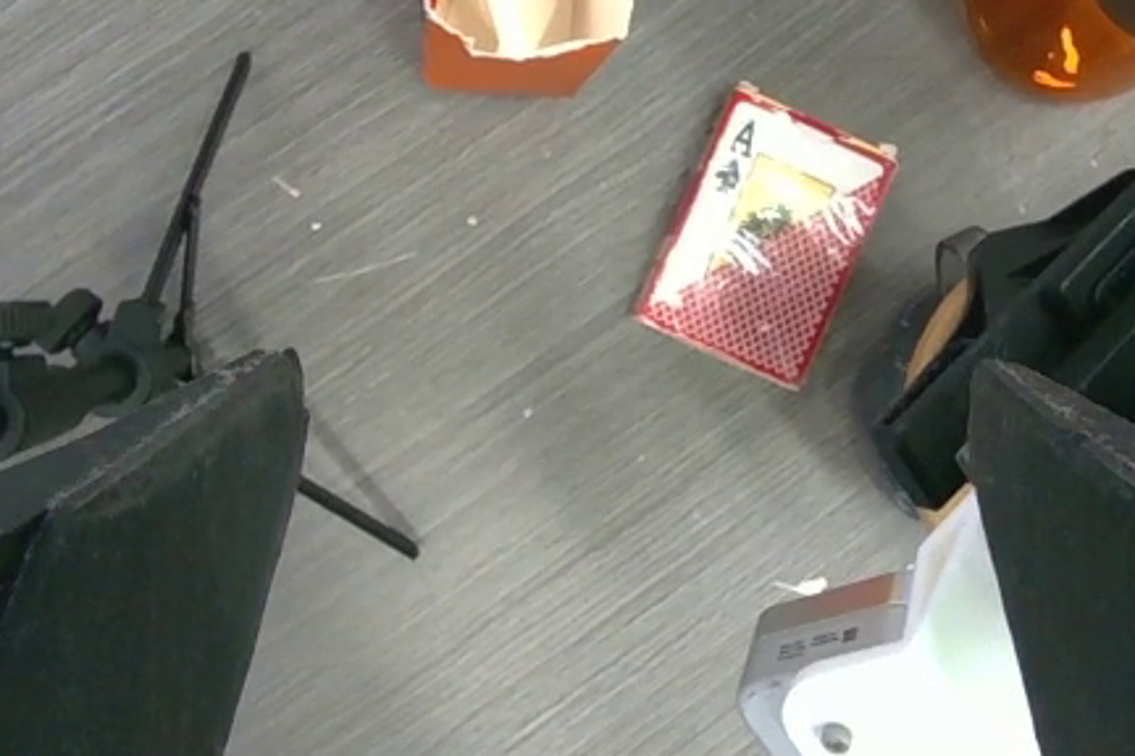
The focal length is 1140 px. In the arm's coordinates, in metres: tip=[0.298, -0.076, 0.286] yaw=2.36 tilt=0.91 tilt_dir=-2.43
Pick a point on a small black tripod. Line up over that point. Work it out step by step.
Small black tripod: at (22, 405)
Going straight down, the gripper lands at: (569, 319)
Offset right in the image ≈ -0.128 m
Offset up in the image ≈ -0.014 m
Image right, in the arm's axes = (cos(yaw), sin(yaw)) = (cos(2.36), sin(2.36)) = (-0.710, 0.704)
Image up, in the arm's axes = (-sin(yaw), cos(yaw)) = (-0.704, -0.710)
Move = offset right * image right + offset up * image up = -0.128 * (-0.710, 0.704) + (-0.014) * (-0.704, -0.710) = (0.101, -0.080) m
Target = tip + move = (0.298, -0.076) + (0.101, -0.080) = (0.399, -0.156) m
Length of the move = sqrt(0.101^2 + (-0.080)^2) = 0.129 m
Lined up already (within 0.02 m)? 0.129 >= 0.02, so no
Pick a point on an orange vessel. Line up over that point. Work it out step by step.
Orange vessel: at (1073, 45)
Going straight down, the gripper lands at: (569, 319)
Offset right in the image ≈ 0.176 m
Offset up in the image ≈ 0.097 m
Image right, in the arm's axes = (cos(yaw), sin(yaw)) = (cos(2.36), sin(2.36)) = (-0.710, 0.704)
Image up, in the arm's axes = (-sin(yaw), cos(yaw)) = (-0.704, -0.710)
Move = offset right * image right + offset up * image up = 0.176 * (-0.710, 0.704) + 0.097 * (-0.704, -0.710) = (-0.193, 0.055) m
Target = tip + move = (0.298, -0.076) + (-0.193, 0.055) = (0.105, -0.021) m
Length of the move = sqrt((-0.193)^2 + 0.055^2) = 0.201 m
Lined up already (within 0.02 m)? 0.201 >= 0.02, so no
